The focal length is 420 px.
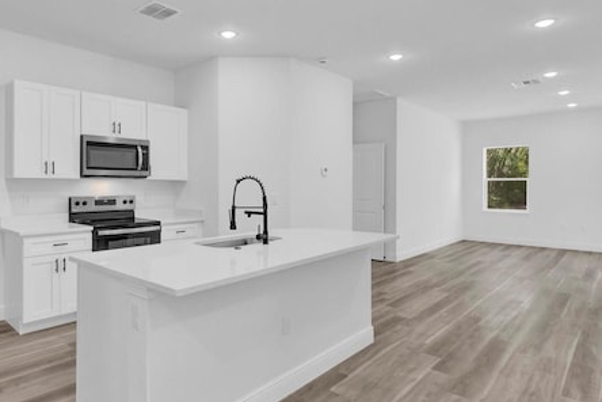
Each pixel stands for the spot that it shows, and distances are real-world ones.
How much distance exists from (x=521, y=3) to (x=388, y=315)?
2.97 m

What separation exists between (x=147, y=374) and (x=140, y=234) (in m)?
2.55

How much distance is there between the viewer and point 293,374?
2.68 meters

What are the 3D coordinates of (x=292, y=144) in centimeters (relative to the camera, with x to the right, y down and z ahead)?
(-12, -65, 484)

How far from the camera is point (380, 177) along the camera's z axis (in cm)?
726

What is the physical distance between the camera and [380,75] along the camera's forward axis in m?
5.70

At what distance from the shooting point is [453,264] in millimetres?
7134

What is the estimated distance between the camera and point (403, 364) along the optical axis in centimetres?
320

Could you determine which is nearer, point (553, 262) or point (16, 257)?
point (16, 257)

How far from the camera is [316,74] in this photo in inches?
205

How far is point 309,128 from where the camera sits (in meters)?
5.11

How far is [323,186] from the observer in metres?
5.34

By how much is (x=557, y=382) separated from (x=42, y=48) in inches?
206

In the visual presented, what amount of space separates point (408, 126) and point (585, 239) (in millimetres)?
4300

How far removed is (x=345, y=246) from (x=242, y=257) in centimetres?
80

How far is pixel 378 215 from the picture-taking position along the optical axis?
7267 millimetres

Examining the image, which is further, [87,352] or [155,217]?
[155,217]

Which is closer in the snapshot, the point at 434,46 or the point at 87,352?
the point at 87,352

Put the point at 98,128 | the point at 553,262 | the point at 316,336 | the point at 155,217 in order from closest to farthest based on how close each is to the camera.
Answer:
the point at 316,336 → the point at 98,128 → the point at 155,217 → the point at 553,262

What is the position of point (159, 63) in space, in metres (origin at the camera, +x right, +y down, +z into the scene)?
(-1.70, -1.64, 4.78)

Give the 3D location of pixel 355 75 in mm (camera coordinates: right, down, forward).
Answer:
(710, -1679, 5658)

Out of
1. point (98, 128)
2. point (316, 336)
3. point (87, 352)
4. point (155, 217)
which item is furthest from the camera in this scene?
point (155, 217)

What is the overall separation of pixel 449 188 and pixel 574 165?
2255mm
